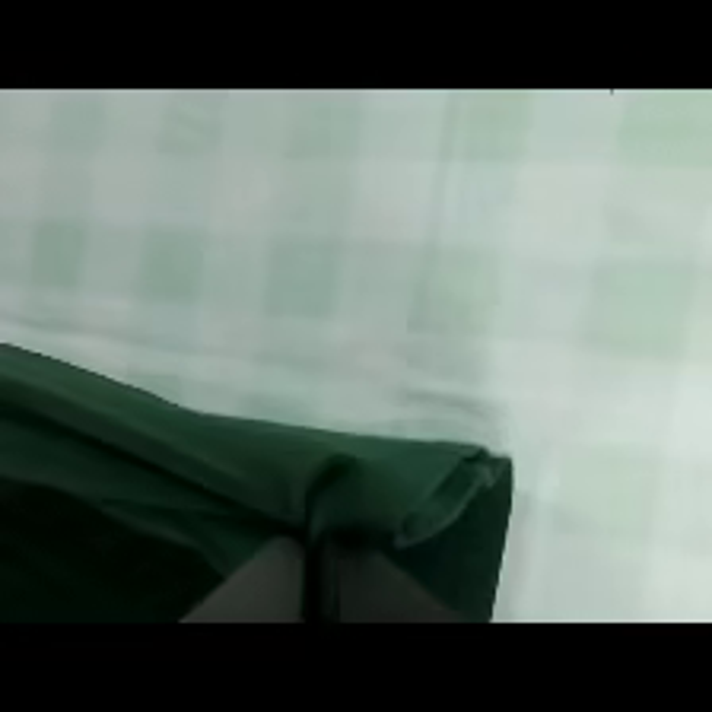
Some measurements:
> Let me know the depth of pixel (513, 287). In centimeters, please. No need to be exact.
33
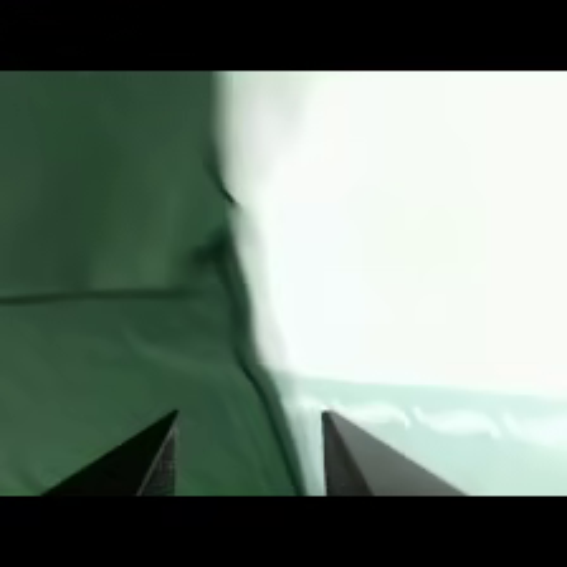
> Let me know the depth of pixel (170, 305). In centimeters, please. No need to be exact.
29
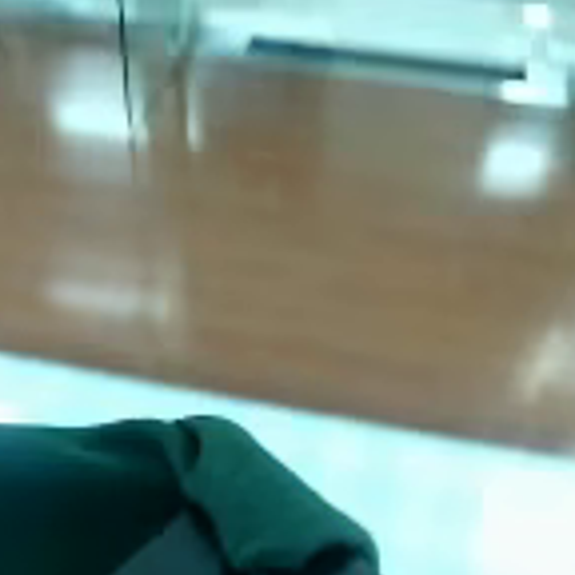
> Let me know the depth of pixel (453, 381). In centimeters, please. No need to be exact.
72
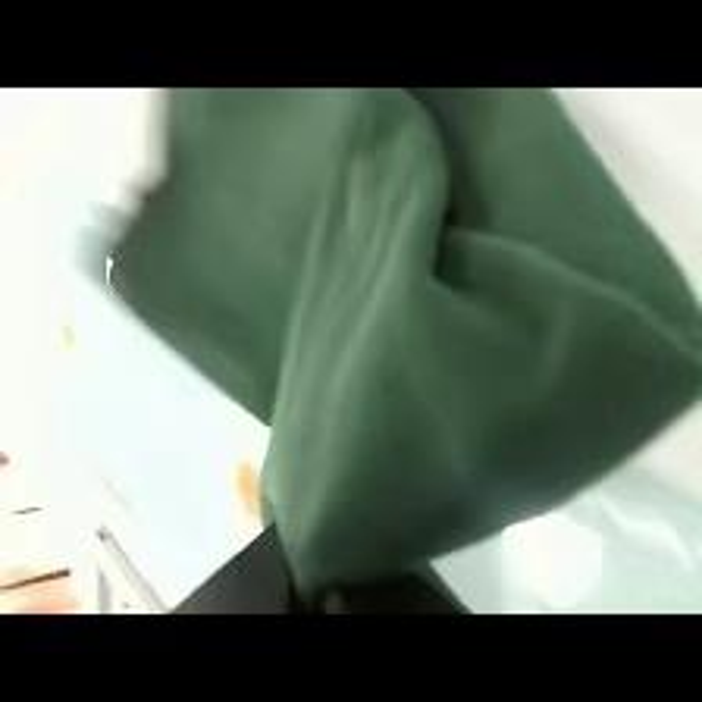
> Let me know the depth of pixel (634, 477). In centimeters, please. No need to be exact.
22
